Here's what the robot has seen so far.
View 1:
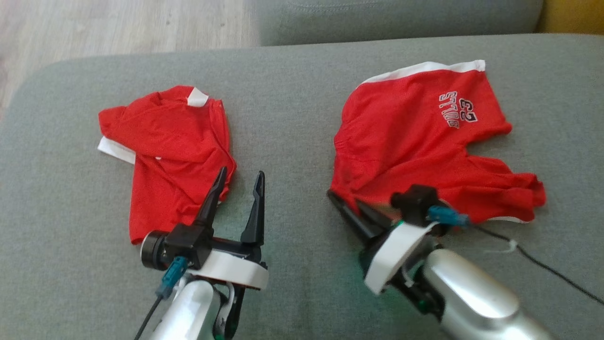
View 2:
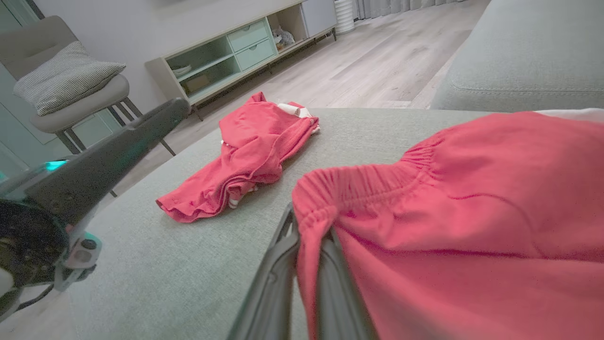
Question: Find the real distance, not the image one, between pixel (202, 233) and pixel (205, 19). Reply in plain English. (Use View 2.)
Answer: About 236 cm, straight-line.

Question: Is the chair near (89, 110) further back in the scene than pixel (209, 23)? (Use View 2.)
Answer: No

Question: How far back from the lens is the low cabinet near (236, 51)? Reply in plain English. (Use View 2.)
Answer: About 192 cm from the camera.

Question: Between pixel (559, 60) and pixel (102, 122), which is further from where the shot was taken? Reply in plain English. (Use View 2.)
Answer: Looks like pixel (102, 122).

